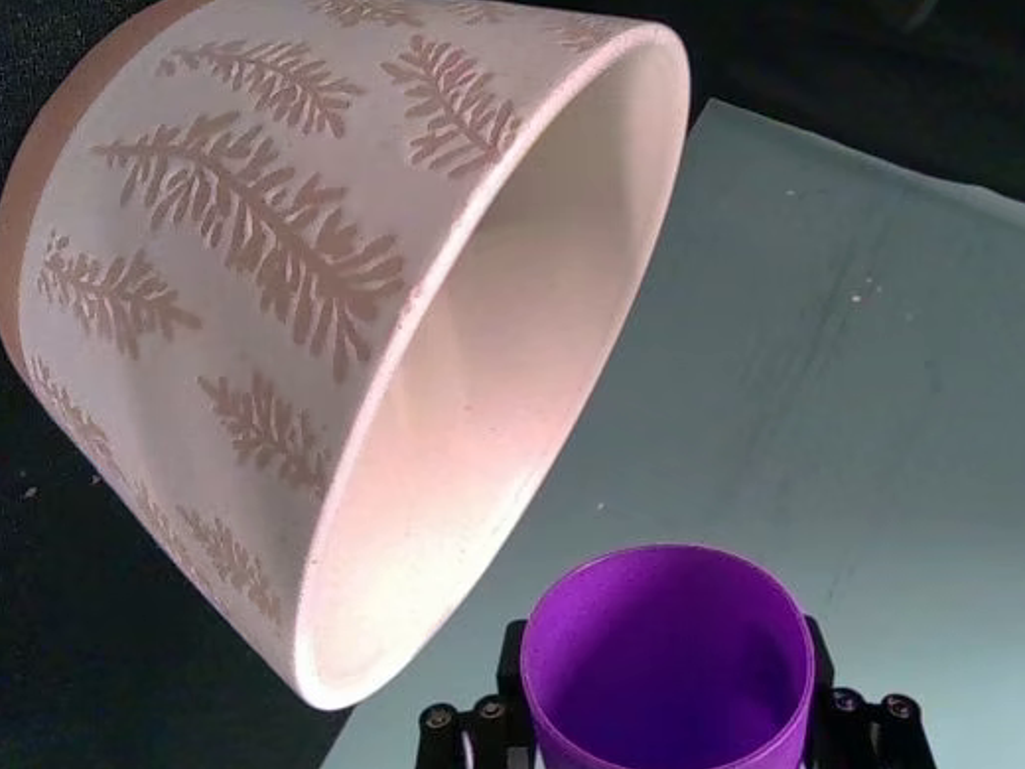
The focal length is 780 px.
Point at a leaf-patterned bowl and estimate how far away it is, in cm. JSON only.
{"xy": [322, 247], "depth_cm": 8.7}
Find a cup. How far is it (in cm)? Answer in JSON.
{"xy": [669, 655], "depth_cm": 15.9}
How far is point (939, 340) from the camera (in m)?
0.78
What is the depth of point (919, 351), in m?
0.78
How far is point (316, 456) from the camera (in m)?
0.08
